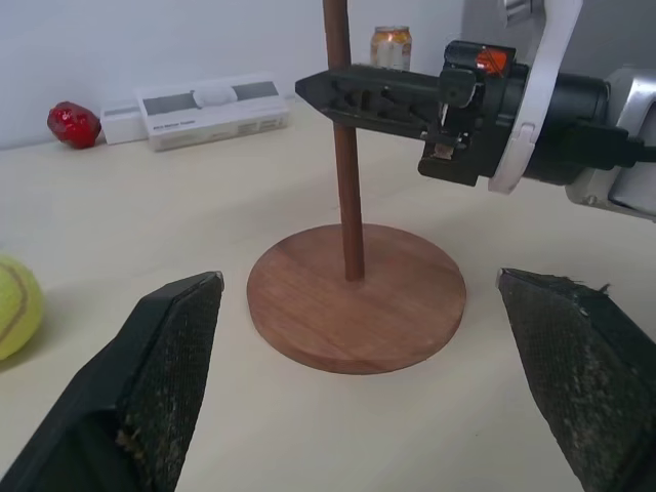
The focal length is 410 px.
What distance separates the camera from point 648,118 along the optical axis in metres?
0.166

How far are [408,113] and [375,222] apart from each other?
0.533 feet

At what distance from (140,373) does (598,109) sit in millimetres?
201

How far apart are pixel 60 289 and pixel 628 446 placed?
0.318m

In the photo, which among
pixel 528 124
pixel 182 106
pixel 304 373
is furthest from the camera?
pixel 182 106

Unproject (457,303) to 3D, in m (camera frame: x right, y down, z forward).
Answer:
(0.078, 0.034, 0.241)

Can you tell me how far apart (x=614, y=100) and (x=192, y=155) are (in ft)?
1.454

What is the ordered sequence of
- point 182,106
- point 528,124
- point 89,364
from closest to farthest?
point 89,364 → point 528,124 → point 182,106

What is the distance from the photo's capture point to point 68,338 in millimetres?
242

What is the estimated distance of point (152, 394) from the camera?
6.4cm

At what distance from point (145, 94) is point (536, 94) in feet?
1.614

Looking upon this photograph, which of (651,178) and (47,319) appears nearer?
(651,178)

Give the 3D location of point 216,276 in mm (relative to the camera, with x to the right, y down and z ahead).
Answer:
(-27, 7, 100)

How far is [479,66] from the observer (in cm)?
17.4

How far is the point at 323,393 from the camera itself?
204 mm

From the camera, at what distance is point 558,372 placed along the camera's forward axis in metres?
0.077

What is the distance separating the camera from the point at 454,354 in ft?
0.732

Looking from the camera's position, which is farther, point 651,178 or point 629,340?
point 651,178

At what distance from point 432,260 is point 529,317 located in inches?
7.56

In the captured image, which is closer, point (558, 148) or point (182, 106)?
point (558, 148)

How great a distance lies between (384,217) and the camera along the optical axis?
1.153 ft

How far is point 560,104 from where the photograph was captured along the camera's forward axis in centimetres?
17.5

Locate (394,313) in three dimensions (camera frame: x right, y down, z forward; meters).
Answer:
(0.039, 0.039, 0.236)
